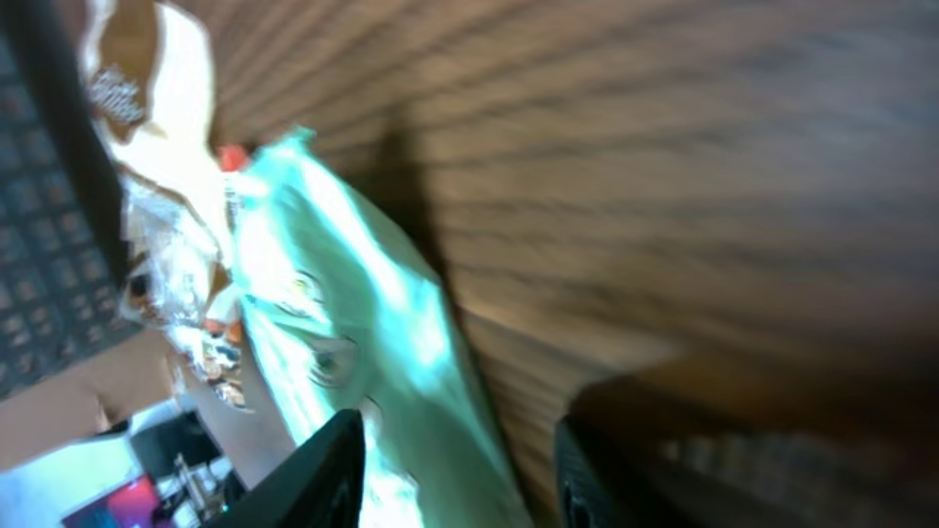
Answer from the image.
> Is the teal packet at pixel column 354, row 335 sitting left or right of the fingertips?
Left, judging by the image.
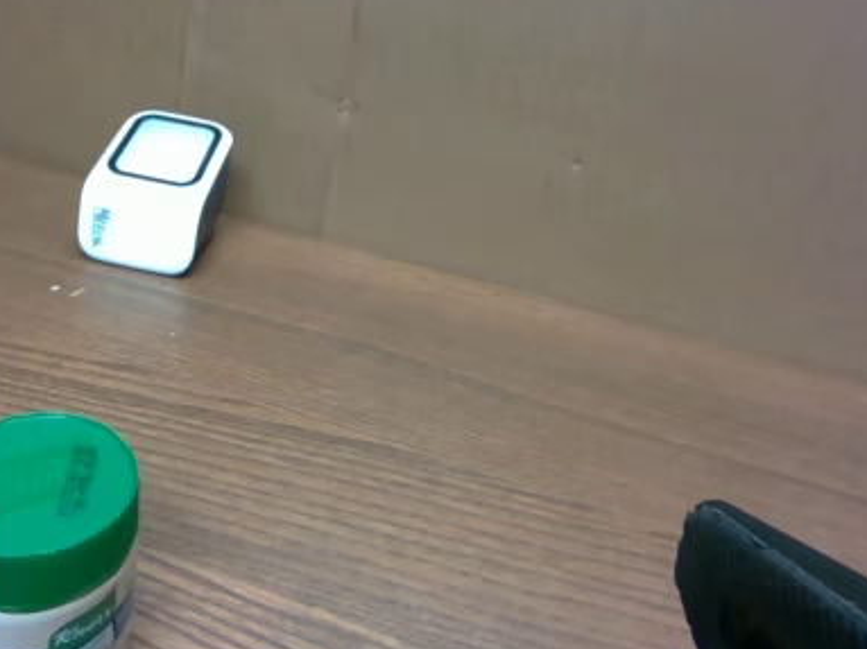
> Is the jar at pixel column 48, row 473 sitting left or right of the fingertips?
Left, judging by the image.
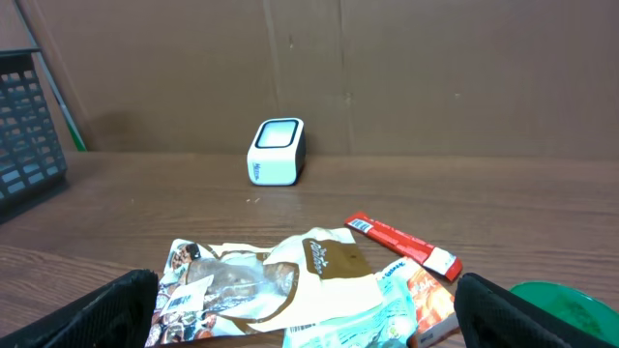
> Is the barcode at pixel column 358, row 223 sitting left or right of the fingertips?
Right, judging by the image.
